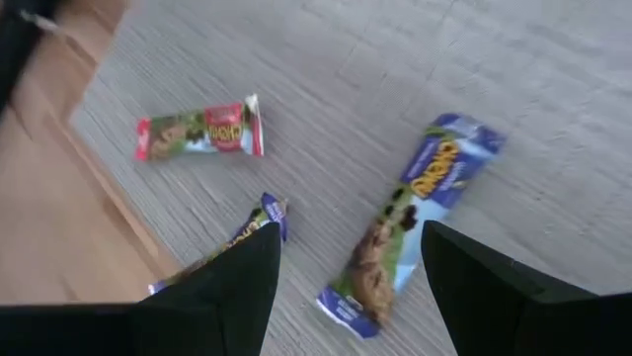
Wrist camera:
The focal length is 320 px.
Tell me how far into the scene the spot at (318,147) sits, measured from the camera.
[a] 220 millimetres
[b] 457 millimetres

[a] 220 millimetres

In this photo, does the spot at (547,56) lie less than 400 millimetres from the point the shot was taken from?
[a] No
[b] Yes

[b] Yes

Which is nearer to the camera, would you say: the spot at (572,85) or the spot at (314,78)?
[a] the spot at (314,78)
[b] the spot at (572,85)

[b] the spot at (572,85)

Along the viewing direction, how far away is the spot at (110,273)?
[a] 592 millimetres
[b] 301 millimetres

[b] 301 millimetres

